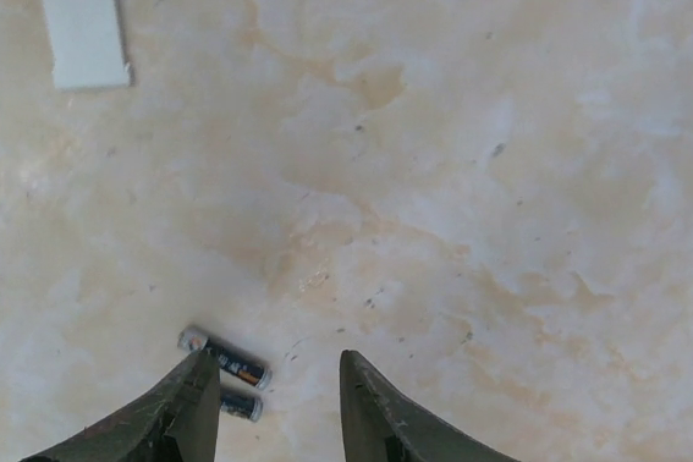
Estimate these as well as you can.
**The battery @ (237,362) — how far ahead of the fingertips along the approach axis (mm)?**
41 millimeters

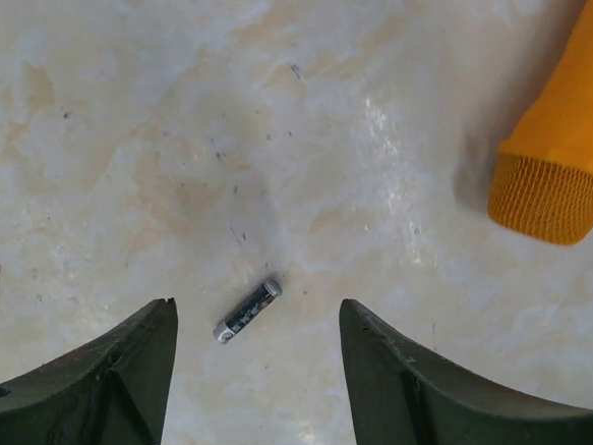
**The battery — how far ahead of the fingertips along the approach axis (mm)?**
43 millimeters

